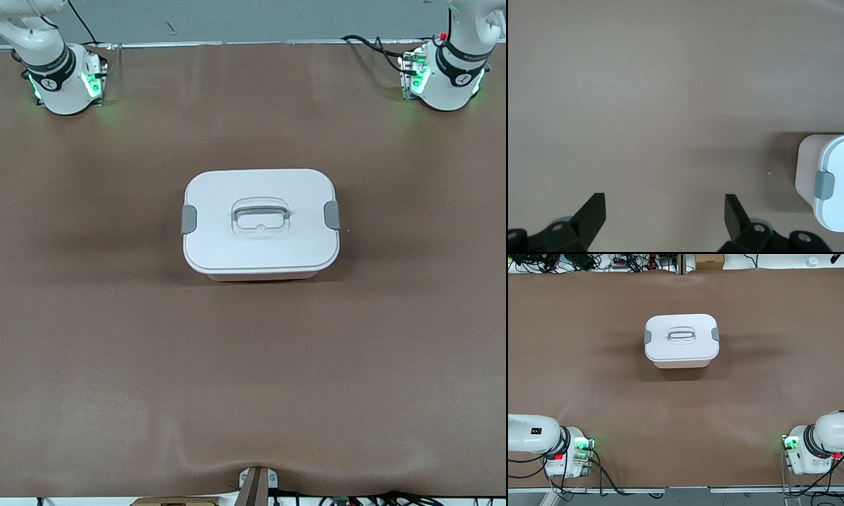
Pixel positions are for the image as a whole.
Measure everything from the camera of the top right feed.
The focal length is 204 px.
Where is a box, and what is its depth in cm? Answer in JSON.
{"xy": [829, 183], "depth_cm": 46.0}
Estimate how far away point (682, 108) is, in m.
0.601
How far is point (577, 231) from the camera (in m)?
0.115
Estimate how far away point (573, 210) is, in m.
0.648
